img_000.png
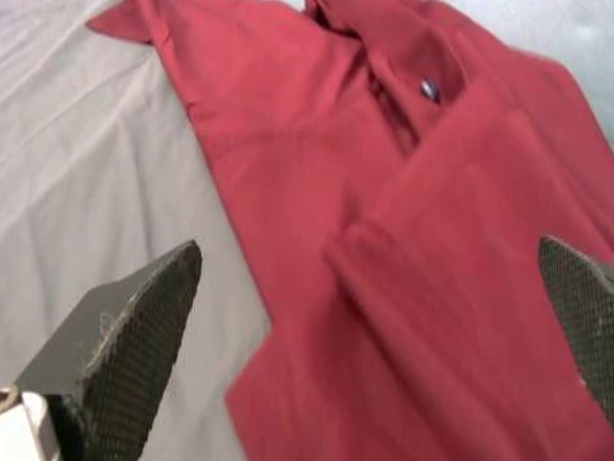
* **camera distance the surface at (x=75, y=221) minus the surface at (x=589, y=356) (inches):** 9.2
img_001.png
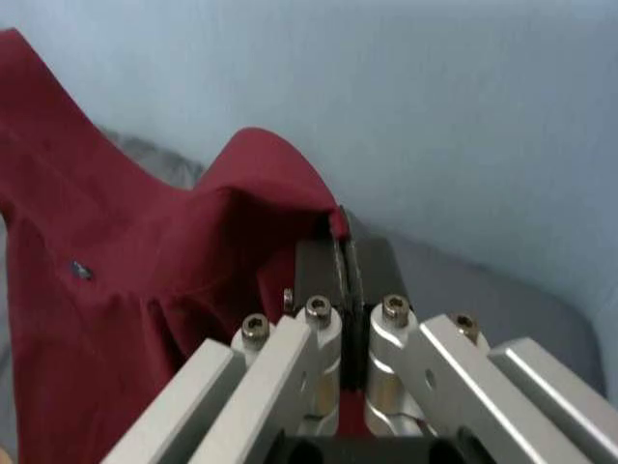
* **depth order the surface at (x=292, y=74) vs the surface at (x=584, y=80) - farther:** surface at (x=292, y=74)
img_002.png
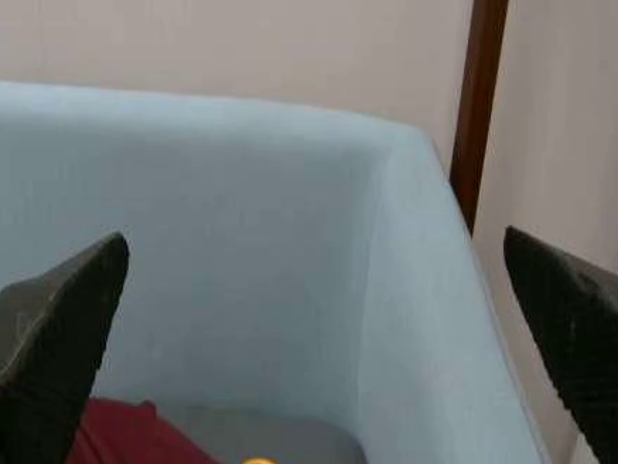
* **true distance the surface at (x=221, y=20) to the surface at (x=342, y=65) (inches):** 5.3
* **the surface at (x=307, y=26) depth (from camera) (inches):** 19.3
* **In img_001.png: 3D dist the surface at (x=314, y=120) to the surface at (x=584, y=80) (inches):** 15.7
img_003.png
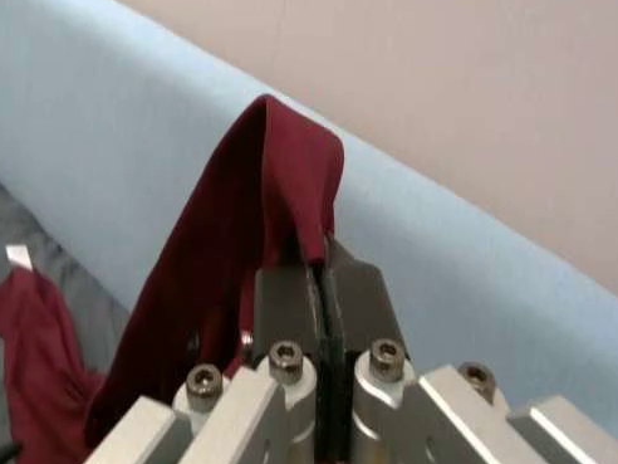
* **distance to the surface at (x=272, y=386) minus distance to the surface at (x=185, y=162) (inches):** -22.9
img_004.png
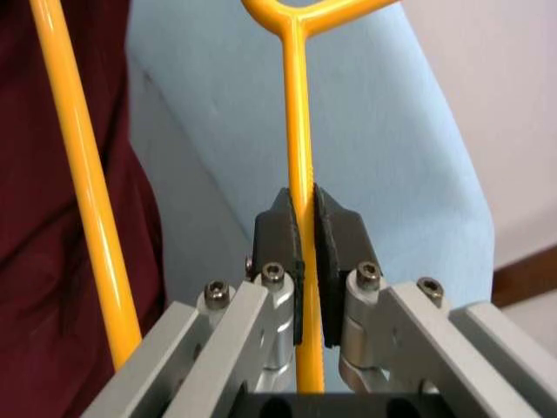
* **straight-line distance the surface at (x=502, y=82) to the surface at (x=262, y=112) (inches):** 15.8
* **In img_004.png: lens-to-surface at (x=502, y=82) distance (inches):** 18.2
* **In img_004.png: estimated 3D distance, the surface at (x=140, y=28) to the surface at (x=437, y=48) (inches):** 20.8
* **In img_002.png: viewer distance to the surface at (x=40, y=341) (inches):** 3.1
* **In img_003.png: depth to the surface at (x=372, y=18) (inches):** 23.8
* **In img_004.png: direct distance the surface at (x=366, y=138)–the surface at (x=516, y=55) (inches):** 10.4
